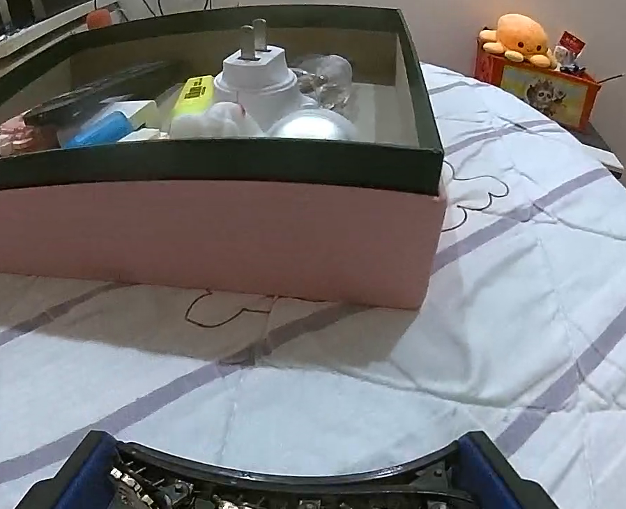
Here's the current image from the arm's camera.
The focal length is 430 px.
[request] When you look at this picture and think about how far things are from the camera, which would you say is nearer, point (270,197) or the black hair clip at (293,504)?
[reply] The black hair clip at (293,504)
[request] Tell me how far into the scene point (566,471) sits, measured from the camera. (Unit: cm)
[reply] 9.4 centimetres
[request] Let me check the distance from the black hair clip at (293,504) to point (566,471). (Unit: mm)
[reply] 77 millimetres
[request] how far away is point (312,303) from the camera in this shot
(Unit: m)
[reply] 0.144 metres
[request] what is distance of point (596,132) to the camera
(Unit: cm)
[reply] 100.3 centimetres
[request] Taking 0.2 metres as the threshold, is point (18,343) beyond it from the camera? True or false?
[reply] False
